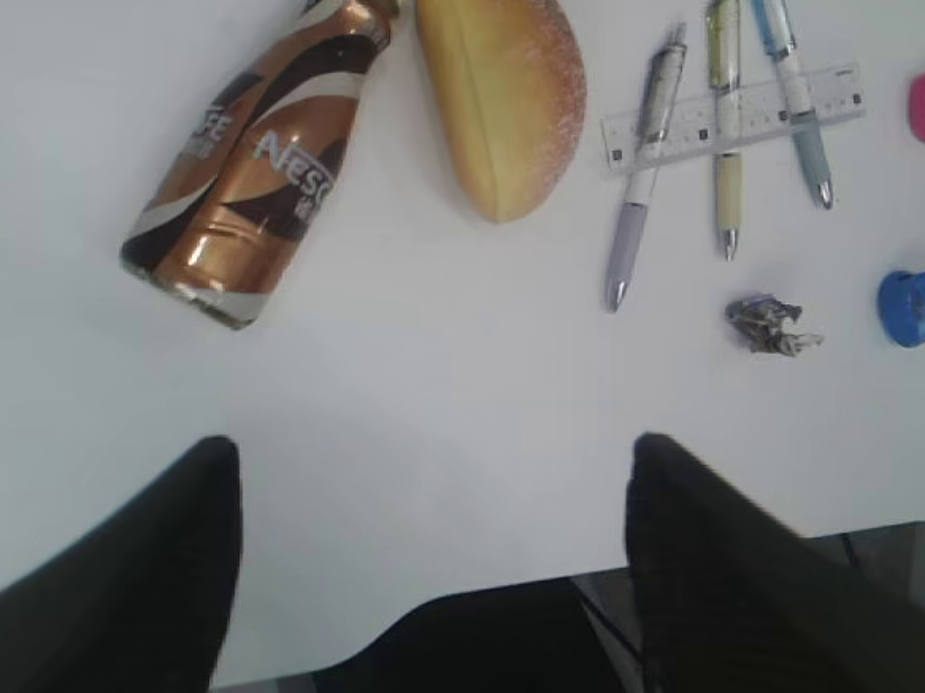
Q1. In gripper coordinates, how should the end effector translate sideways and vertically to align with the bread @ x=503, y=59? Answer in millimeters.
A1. Move the gripper 29 millimeters right and 45 millimeters up.

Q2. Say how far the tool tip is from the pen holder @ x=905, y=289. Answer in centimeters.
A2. Looks like 42.1 centimeters.

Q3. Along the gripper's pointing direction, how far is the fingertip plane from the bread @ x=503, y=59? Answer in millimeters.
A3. Something like 225 millimeters.

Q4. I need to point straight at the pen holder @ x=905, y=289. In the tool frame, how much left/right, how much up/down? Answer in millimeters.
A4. It's 268 millimeters right and 87 millimeters down.

